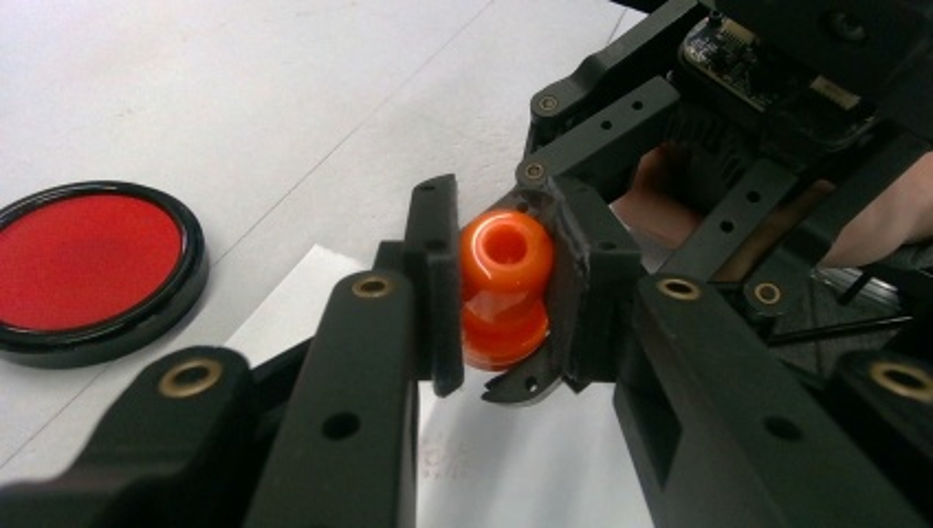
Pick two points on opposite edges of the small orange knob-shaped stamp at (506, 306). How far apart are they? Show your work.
True size ≈ 3.4 cm
Edges: (506, 212), (506, 366)
Size in pixels = 366 - 212 = 154 px
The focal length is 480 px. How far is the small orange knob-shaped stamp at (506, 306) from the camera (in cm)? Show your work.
Distance = focal length · true size / size in pixels = 480 · 3.4 / 154 = 10.6 cm
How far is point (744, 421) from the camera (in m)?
0.051
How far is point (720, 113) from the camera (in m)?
0.126
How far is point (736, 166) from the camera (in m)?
0.128
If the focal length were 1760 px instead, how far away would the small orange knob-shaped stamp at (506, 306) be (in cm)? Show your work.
Distance = focal length · true size / size in pixels = 1760 · 3.4 / 154 = 38.9 cm
